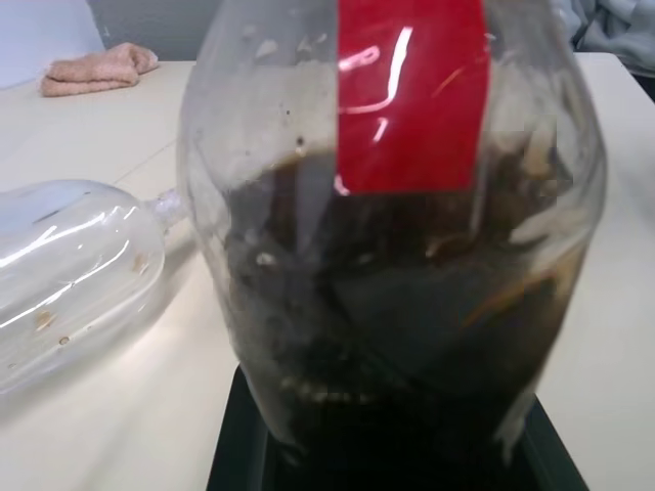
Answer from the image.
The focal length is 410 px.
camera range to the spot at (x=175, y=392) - 161 mm
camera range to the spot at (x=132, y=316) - 189 mm
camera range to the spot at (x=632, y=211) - 232 mm
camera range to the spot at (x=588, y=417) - 137 mm
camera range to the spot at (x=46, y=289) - 159 mm
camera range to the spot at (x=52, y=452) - 145 mm
